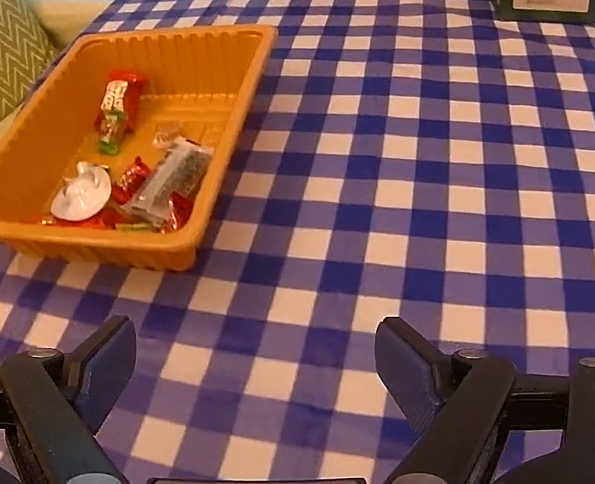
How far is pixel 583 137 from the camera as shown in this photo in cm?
43.9

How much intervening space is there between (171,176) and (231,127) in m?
0.068

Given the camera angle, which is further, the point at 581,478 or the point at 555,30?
the point at 555,30

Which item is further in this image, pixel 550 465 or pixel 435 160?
pixel 435 160

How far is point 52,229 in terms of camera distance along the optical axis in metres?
0.350

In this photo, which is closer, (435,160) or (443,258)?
(443,258)

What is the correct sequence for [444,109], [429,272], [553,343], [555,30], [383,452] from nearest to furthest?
[383,452] < [553,343] < [429,272] < [444,109] < [555,30]

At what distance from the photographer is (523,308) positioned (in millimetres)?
344

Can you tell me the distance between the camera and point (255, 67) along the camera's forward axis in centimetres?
44.8

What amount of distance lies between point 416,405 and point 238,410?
0.239 metres

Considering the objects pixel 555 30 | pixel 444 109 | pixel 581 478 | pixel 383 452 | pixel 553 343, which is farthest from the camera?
pixel 555 30

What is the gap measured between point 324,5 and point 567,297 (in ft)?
1.531

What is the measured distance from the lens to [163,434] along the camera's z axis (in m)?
0.317

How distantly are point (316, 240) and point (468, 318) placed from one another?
0.124 meters

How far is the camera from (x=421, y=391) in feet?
0.326

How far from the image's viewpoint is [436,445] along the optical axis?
6.9cm

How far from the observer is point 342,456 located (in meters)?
0.297

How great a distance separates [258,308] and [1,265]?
0.741ft

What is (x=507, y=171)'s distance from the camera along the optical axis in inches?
16.71

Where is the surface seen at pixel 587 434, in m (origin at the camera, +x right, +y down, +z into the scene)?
(0.040, 0.027, 0.066)

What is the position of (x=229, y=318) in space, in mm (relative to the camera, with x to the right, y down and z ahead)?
(-45, 51, 368)

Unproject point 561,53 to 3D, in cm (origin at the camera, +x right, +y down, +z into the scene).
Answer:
(28.2, -19.1, 51.5)

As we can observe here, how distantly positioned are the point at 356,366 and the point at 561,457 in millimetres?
276
